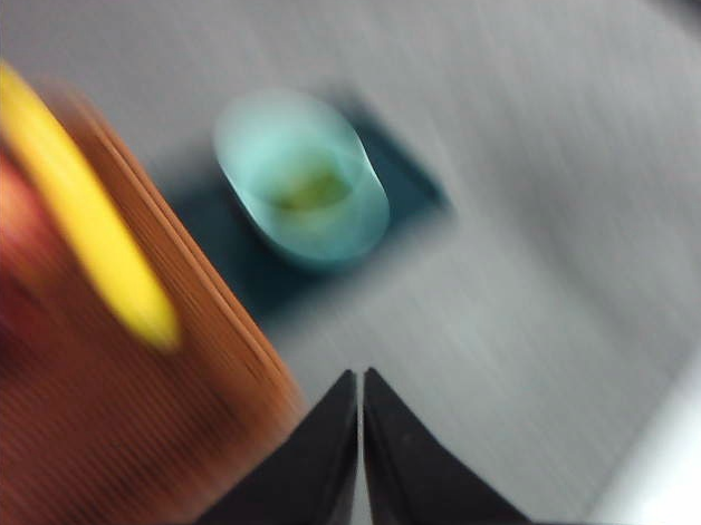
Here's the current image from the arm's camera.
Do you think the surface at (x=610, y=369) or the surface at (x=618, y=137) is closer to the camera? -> Going with the surface at (x=610, y=369).
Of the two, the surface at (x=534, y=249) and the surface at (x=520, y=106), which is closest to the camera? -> The surface at (x=534, y=249) is nearer the lens.
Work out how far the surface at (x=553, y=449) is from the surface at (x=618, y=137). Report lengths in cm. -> Roughly 39.9cm.
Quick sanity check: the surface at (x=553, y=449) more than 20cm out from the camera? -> yep
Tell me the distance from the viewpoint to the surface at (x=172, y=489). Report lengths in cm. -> The camera is 30.5cm from the surface at (x=172, y=489).
